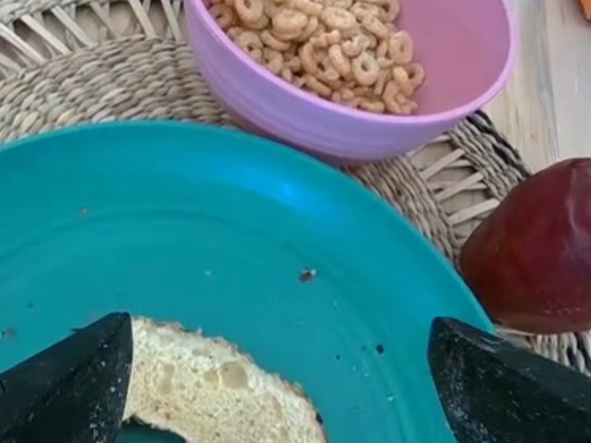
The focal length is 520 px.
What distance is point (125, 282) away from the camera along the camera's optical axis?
7.89 inches

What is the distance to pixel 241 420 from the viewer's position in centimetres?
16.3

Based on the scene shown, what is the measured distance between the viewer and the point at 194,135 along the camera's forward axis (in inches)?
8.06

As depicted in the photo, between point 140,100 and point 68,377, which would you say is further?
point 140,100

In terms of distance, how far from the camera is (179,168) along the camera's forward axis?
21.0cm

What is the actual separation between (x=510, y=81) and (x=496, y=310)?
0.19m

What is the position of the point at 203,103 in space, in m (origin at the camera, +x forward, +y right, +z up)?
(0.265, -0.048, 0.061)

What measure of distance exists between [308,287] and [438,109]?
0.11 meters

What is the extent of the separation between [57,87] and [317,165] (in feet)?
0.45

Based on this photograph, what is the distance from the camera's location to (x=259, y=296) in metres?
0.21

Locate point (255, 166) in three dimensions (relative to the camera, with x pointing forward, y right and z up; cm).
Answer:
(21.4, -1.7, 2.2)

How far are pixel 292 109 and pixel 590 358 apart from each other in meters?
0.19

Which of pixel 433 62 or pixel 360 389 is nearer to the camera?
pixel 360 389

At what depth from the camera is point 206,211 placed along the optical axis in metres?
0.22

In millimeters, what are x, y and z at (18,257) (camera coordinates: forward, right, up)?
(187, -107, -14)

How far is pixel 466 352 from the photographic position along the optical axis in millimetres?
94

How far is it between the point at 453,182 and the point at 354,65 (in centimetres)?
8.7

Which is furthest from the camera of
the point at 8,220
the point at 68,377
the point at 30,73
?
the point at 30,73

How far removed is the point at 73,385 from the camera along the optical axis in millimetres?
72

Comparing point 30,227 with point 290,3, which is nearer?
point 30,227

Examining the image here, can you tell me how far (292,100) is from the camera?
190mm

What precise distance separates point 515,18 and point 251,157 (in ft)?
0.90

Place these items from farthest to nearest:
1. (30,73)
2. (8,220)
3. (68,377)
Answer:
(30,73) → (8,220) → (68,377)
